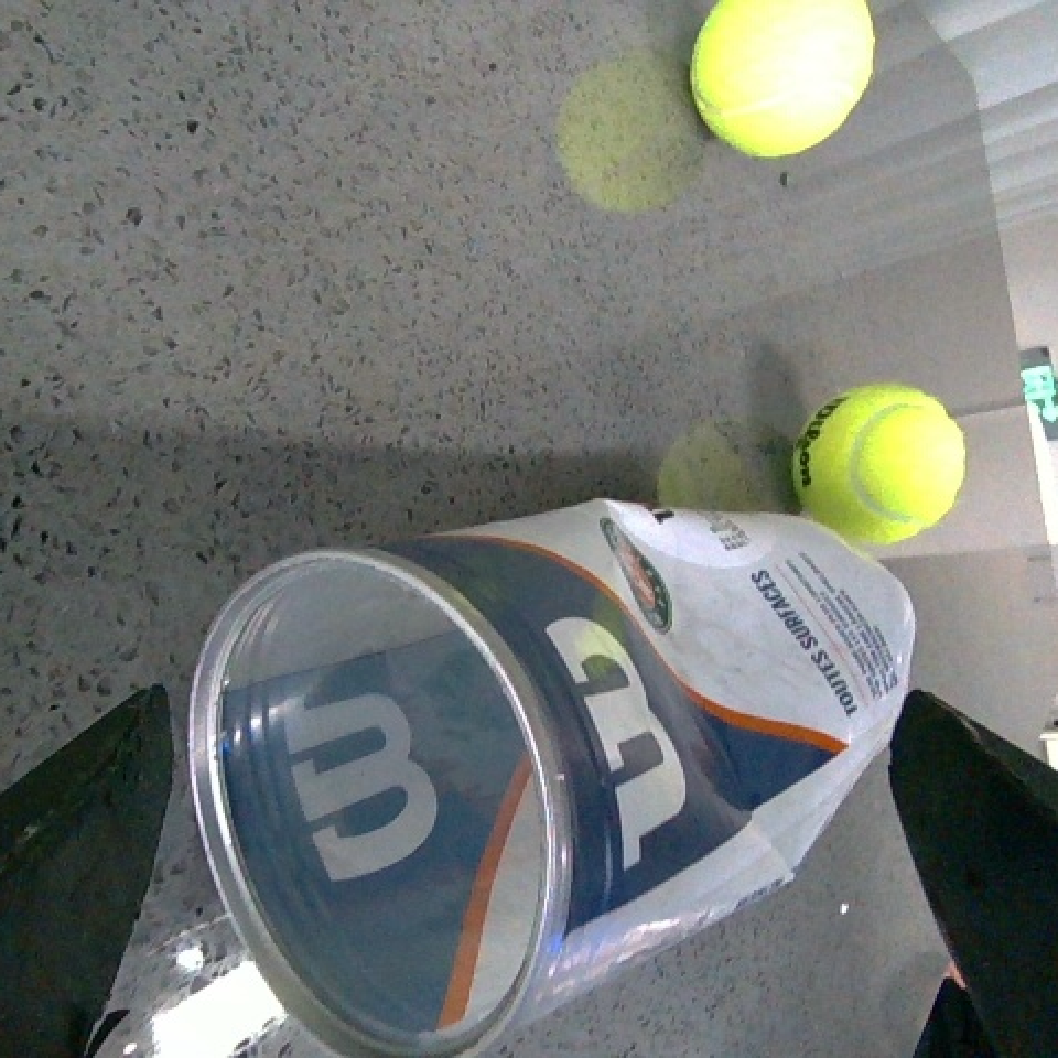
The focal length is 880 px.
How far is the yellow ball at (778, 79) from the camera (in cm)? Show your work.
Actual size ~ 6.5 cm
Edges: (693, 79), (869, 79)
Apparent size = 869 - 693 = 176 px
Depth = focal length * actual size / apparent size = 880 * 6.5 / 176 = 32.5 cm
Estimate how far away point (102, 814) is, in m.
0.083
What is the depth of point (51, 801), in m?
0.079
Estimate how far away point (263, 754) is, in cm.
16.4
